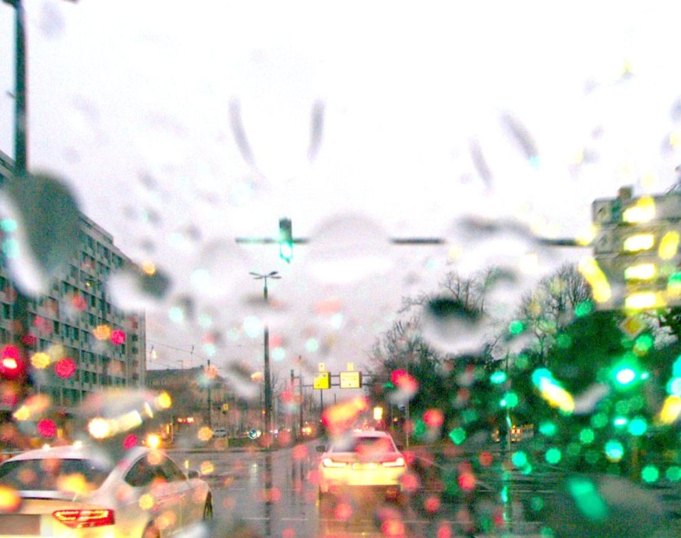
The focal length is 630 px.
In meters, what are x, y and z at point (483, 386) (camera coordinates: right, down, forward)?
(13.39, 10.94, 58.16)

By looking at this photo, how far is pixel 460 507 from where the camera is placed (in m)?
11.2

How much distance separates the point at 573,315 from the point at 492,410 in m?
47.3

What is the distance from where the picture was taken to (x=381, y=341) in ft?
214

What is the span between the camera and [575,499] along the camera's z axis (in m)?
12.1

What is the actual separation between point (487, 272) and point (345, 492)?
17.4 ft

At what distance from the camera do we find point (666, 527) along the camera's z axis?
27.9ft

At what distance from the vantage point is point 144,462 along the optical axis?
5981mm

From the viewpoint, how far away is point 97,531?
482cm

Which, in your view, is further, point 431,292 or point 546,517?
point 431,292

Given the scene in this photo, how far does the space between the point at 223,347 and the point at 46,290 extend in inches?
1785

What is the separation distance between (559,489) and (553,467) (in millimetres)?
452

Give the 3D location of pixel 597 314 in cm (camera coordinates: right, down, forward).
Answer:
(510, 93, 1259)

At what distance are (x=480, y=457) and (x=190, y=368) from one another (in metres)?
23.4

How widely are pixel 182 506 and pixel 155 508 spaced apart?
108cm

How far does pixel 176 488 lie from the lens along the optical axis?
22.2 feet

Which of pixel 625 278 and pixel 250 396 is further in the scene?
pixel 250 396

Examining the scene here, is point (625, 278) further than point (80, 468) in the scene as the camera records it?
Yes

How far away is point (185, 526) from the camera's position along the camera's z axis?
686 cm

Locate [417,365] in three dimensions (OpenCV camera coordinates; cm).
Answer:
(694, 867, 5614)

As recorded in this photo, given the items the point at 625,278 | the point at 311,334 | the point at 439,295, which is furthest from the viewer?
the point at 439,295

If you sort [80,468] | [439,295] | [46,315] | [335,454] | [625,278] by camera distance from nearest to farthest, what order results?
1. [80,468]
2. [335,454]
3. [625,278]
4. [439,295]
5. [46,315]

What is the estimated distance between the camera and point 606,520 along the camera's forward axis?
9.46 metres
